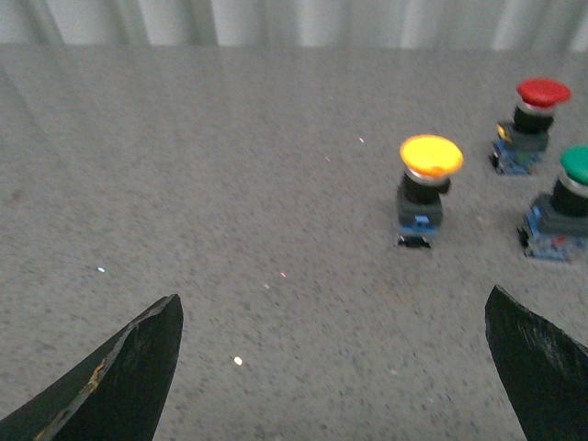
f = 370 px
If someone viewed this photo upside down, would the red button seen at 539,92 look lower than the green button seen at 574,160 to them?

yes

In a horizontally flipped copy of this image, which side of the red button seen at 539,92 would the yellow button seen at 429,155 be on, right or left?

right

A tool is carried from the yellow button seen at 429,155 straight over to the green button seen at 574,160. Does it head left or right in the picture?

right

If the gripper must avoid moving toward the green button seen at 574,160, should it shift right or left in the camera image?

left

